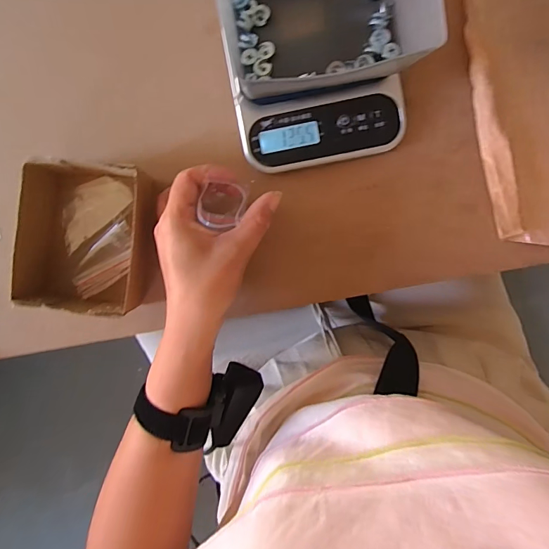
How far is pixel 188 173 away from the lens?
0.301 m

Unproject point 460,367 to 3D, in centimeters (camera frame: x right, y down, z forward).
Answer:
(17.2, 8.2, 42.6)

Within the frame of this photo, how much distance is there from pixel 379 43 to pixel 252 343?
14.07 inches

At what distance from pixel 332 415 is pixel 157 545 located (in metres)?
0.158

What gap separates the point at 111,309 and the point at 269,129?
0.698 feet

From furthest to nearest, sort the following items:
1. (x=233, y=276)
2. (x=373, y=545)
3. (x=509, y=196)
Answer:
(x=509, y=196) → (x=233, y=276) → (x=373, y=545)

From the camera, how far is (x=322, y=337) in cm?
46.6

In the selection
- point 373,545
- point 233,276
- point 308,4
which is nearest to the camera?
point 373,545

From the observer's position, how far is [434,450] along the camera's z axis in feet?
0.866

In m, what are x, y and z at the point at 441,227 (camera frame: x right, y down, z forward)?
(0.148, -0.047, 0.385)

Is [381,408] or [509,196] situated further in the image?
[509,196]

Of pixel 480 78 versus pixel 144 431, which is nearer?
pixel 144 431

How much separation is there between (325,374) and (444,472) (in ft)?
0.568

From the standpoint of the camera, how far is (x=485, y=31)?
1.182ft

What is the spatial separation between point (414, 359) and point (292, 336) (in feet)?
0.517

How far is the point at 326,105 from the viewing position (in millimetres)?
354

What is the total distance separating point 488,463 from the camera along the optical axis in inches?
9.66

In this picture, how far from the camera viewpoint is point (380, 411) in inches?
11.98

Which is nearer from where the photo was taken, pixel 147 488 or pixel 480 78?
pixel 147 488

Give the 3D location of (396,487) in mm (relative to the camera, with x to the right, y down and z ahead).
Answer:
(62, 111, 245)

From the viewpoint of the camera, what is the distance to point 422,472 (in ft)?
0.823

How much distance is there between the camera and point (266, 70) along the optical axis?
0.325 metres

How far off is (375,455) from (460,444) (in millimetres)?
48
